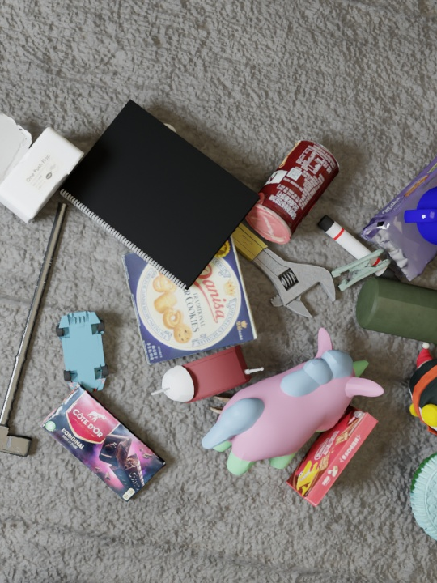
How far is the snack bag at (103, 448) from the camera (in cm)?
95.0
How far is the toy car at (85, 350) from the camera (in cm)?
94.8
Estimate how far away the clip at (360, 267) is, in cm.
98.7
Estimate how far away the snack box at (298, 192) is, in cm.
95.6
